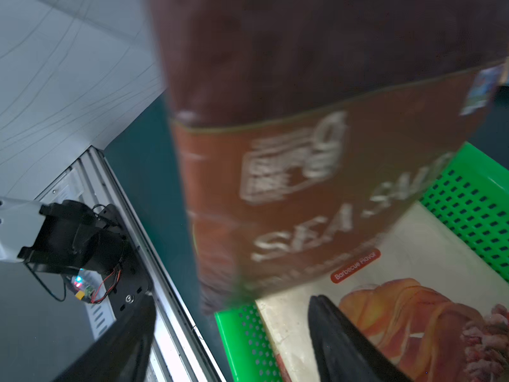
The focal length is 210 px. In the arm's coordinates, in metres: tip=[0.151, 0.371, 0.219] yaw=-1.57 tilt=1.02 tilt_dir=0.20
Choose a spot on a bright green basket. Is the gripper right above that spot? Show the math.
Bright green basket: at (477, 195)
Where the gripper would land: (272, 313)
Gap right in the image ≈ 0.190 m
Gap up in the image ≈ 0.085 m
Image right, in the arm's axes = (cos(yaw), sin(yaw)) = (cos(-1.57), sin(-1.57)) = (0.001, -1.000)
Image up, in the arm's axes = (-sin(yaw), cos(yaw)) = (1.000, 0.001)
Move = gap right × image right + gap up × image up = 0.190 × (0.001, -1.000) + 0.085 × (1.000, 0.001) = (0.085, -0.190) m
New position = tip + move = (0.151, 0.371) + (0.085, -0.190) = (0.236, 0.181) m
Length of the move = √(0.085² + (-0.190)²) = 0.208 m
Lined up (within 0.02 m)? 0.208 ≥ 0.02, so no
